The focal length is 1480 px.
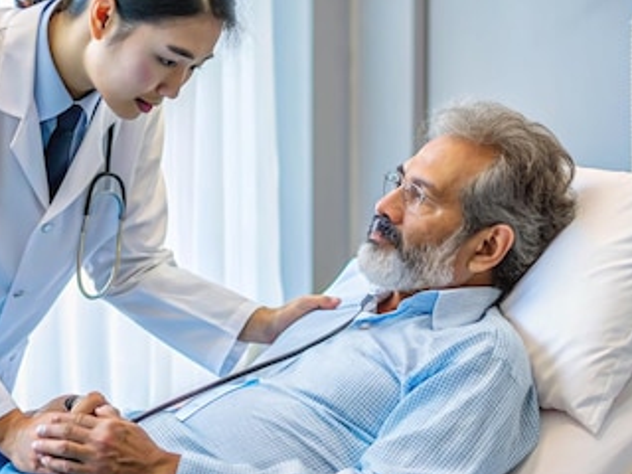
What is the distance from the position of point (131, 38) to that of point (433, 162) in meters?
0.51

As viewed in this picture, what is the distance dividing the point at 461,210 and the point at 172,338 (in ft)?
1.70

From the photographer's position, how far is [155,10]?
6.14ft

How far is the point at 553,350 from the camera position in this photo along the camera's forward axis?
204cm

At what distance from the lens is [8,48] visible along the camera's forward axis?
2.00m

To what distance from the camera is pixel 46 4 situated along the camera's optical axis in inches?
81.4

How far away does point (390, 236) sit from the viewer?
2159 millimetres

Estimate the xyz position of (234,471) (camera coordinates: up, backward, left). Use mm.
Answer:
(-283, -1791, 99)

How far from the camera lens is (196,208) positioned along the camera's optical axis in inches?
128

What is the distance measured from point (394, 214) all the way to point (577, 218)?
0.89ft

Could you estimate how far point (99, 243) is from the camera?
223 cm

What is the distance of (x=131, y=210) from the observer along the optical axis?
2242mm

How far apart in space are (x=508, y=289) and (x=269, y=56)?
1.29 metres

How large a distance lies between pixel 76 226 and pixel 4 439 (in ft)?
1.32

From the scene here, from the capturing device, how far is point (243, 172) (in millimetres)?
3333

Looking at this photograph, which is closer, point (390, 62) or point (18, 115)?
point (18, 115)

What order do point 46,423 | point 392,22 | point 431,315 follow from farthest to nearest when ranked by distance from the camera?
1. point 392,22
2. point 431,315
3. point 46,423

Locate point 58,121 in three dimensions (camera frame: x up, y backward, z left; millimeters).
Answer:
(165, -2089, 367)

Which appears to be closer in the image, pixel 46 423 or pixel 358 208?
pixel 46 423

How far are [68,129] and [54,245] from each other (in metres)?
0.17

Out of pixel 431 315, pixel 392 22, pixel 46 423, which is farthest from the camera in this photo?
pixel 392 22

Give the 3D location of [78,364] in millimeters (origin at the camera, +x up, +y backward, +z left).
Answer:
(-262, -3018, 489)

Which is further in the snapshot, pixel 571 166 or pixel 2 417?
pixel 571 166
